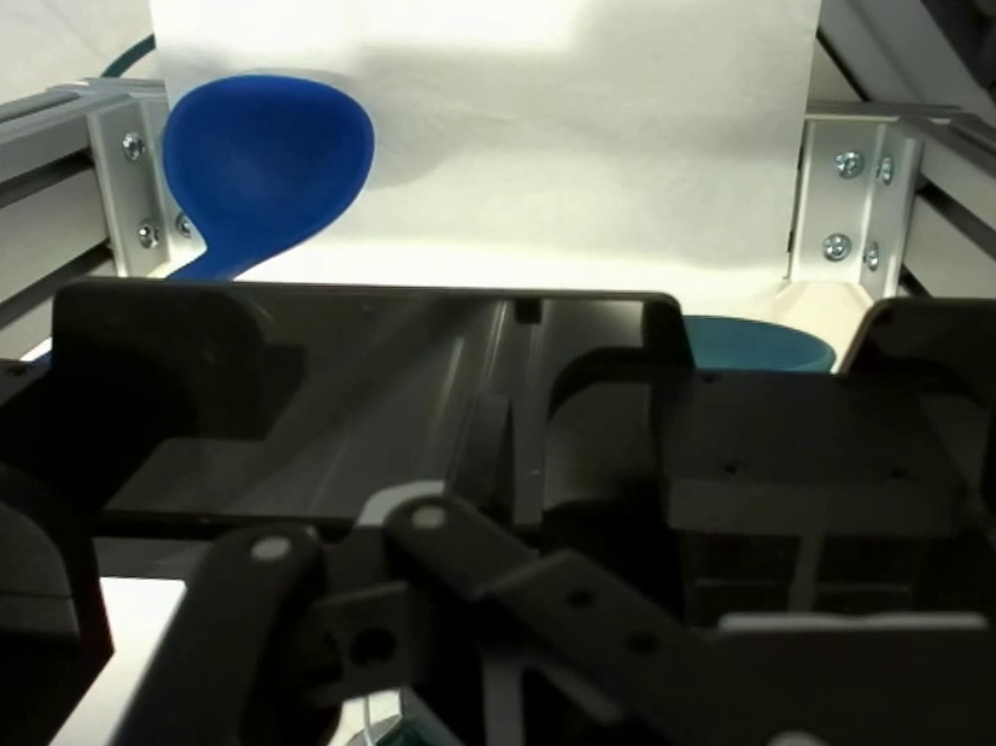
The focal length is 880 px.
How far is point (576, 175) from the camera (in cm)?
40.9
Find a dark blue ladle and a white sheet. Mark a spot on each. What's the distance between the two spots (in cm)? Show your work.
Dark blue ladle: at (270, 135), depth ≈ 38.0 cm
White sheet: at (580, 103), depth ≈ 39.5 cm
Difference in the image plane ≈ 13.4 cm
Depth difference = 39.5 − 38.0 = 1.5 cm
Total distance = √(difference in the image plane² + depth difference²) = √(13.4² + 1.5²) = 13.5 cm
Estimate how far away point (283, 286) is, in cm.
19.0
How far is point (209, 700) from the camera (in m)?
0.084
